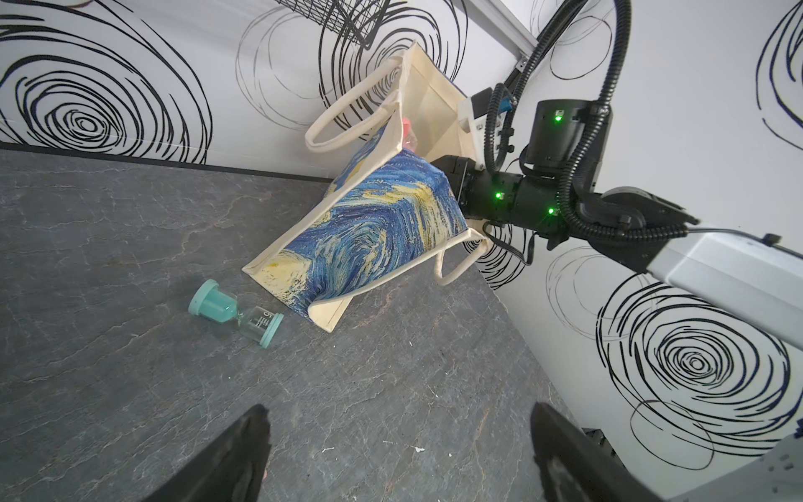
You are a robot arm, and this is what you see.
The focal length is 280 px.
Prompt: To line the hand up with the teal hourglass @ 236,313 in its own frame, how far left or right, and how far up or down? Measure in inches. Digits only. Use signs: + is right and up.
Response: -8.5, -5.7

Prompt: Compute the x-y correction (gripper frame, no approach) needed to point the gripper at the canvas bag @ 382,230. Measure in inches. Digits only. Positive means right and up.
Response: -0.8, -1.9

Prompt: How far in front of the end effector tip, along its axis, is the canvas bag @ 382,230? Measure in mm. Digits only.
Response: 264

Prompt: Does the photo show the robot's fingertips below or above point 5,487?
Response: Above

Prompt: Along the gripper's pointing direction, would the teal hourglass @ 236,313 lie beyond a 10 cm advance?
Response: Yes

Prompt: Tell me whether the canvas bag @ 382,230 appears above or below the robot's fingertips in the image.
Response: Above

